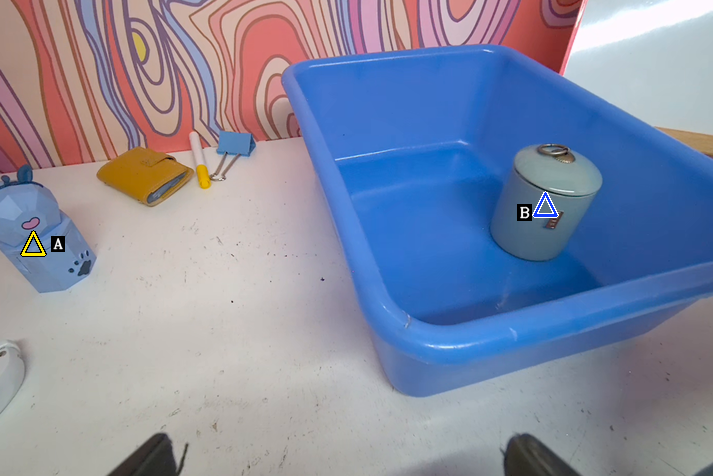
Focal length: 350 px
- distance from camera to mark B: 12.8 inches
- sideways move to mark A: 11.0 inches to the left
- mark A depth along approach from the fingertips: 8.9 inches
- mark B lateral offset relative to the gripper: 7.6 inches to the right
